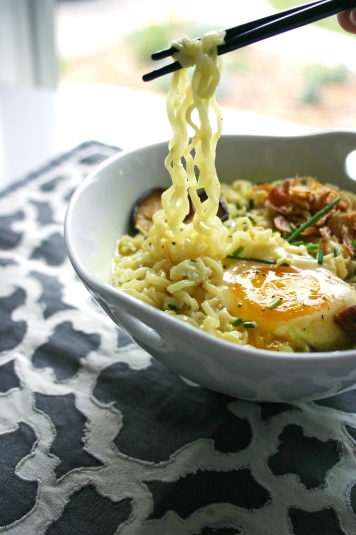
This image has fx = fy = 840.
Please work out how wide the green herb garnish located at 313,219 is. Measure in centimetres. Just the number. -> 0.3
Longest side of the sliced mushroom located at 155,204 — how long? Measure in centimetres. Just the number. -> 5.0
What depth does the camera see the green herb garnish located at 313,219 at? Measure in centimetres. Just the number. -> 43.2
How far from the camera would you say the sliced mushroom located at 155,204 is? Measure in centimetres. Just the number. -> 45.8
